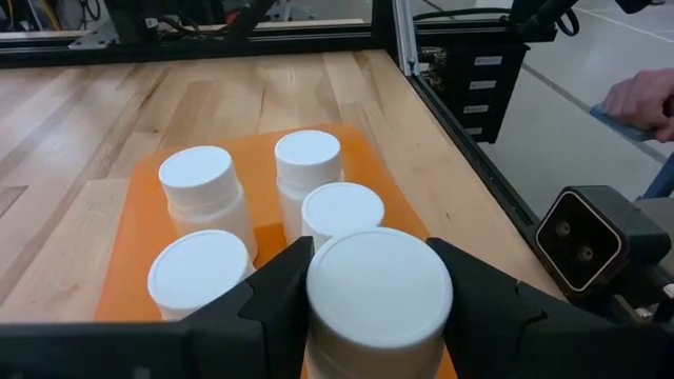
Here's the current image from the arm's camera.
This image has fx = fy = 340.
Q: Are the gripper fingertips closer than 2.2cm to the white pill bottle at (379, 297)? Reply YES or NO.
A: NO
